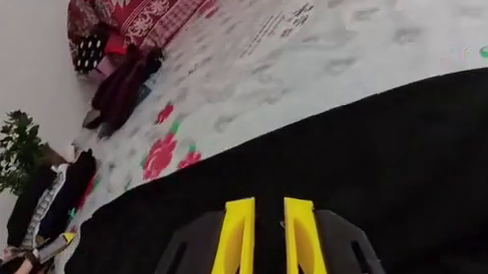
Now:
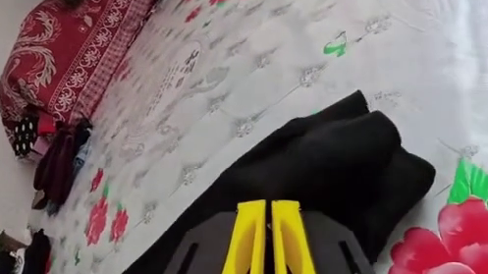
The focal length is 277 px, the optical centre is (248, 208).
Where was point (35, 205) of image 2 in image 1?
[87, 124]
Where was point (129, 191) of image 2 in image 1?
[207, 134]
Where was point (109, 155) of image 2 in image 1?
[183, 90]
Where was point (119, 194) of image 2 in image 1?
[193, 135]
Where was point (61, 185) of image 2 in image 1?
[120, 109]
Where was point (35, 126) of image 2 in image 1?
[103, 45]
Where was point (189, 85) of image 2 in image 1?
[299, 39]
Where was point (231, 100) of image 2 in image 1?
[357, 67]
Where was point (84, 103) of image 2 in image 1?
[160, 32]
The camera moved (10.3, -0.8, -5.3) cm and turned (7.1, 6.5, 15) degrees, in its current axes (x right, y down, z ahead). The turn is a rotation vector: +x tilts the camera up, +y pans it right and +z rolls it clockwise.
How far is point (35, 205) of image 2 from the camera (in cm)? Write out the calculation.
In image 1: (87, 124)
Lens distortion: too large to triangulate
Depth by eye ≈ 138.6 cm
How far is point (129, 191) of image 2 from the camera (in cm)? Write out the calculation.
In image 1: (207, 134)
Lens distortion: too large to triangulate
Depth by eye ≈ 62.5 cm
